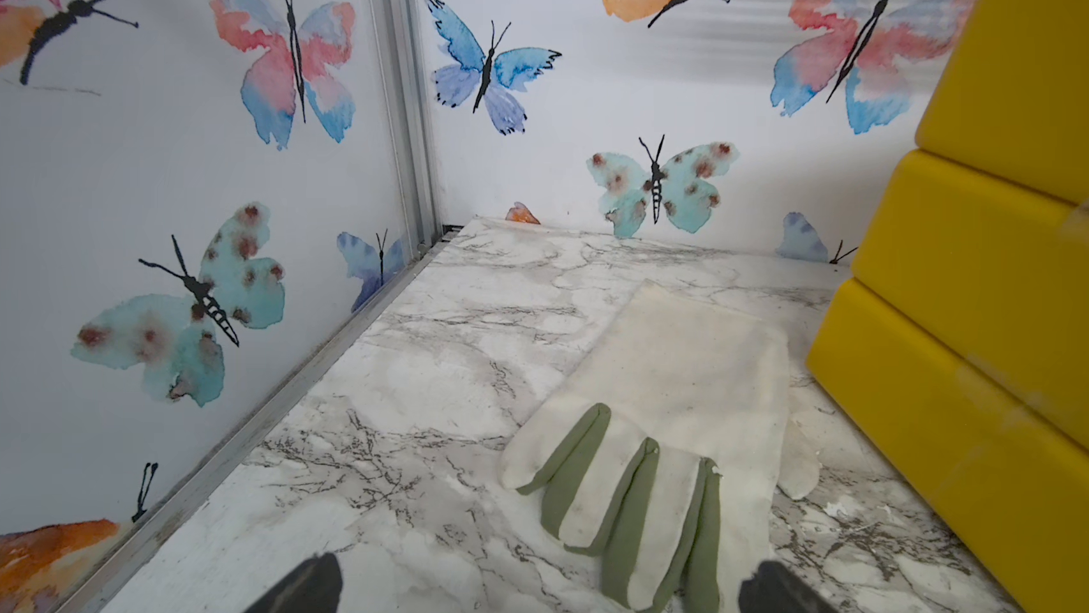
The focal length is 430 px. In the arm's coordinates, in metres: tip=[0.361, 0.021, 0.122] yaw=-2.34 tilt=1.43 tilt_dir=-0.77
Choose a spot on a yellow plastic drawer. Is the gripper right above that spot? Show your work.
Yellow plastic drawer: at (1010, 271)
Going straight down, the gripper lands: below the image
Offset right in the image ≈ 0.201 m
Offset up in the image ≈ 0.116 m
Image right, in the arm's axes = (cos(yaw), sin(yaw)) = (cos(-2.34), sin(-2.34)) = (-0.696, -0.718)
Image up, in the arm's axes = (-sin(yaw), cos(yaw)) = (0.718, -0.696)
Move = offset right × image right + offset up × image up = 0.201 × (-0.696, -0.718) + 0.116 × (0.718, -0.696) = (-0.057, -0.225) m
Target = tip + move = (0.361, 0.021) + (-0.057, -0.225) = (0.304, -0.204) m
Distance to move = √((-0.057)² + (-0.225)²) = 0.232 m
Lined up (within 0.02 m)? 0.232 ≥ 0.02, so no
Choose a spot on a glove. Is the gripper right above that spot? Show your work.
Glove: at (652, 444)
Going straight down, the gripper lands: below the image
Offset right in the image ≈ 0.072 m
Offset up in the image ≈ 0.127 m
Image right, in the arm's axes = (cos(yaw), sin(yaw)) = (cos(-2.34), sin(-2.34)) = (-0.696, -0.718)
Image up, in the arm's axes = (-sin(yaw), cos(yaw)) = (0.718, -0.696)
Move = offset right × image right + offset up × image up = 0.072 × (-0.696, -0.718) + 0.127 × (0.718, -0.696) = (0.041, -0.140) m
Target = tip + move = (0.361, 0.021) + (0.041, -0.140) = (0.402, -0.119) m
Distance to move = √(0.041² + (-0.140)²) = 0.146 m
Lined up (within 0.02 m)? 0.146 ≥ 0.02, so no
